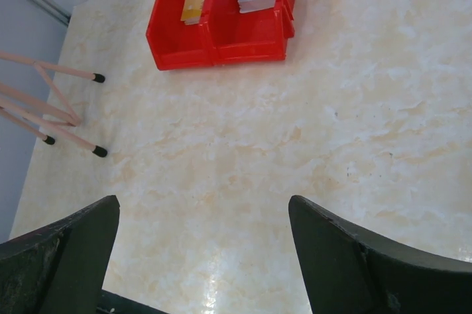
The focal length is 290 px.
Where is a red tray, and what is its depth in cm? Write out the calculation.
Location: (215, 36)
Edge pixels: (146, 35), (294, 35)
Size in the image = 294 - 146 = 148 px
Actual size ≈ 24.8 cm
Distance from the camera = focal length * actual size / size in the image = 290 * 24.8 / 148 = 48.6 cm
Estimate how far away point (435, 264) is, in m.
0.06
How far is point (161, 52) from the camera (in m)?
0.52
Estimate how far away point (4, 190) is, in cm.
72.7
